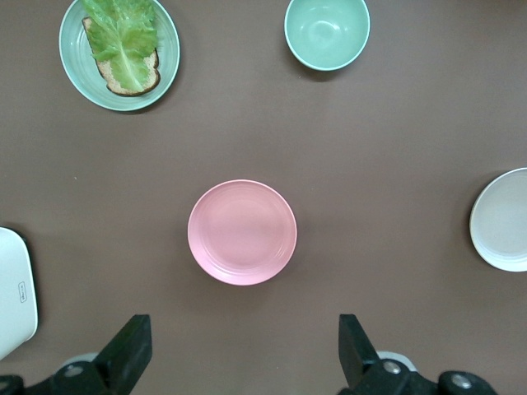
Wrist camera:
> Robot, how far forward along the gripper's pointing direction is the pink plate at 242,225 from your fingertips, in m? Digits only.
0.437
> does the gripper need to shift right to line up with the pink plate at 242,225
no
